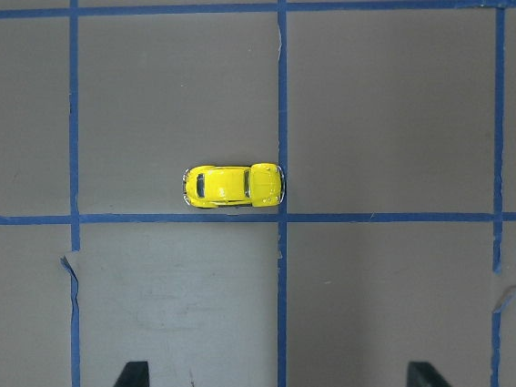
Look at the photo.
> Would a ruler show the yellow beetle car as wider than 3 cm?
yep
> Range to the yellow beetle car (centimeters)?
44.7 cm
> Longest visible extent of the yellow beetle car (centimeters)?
11.1 cm
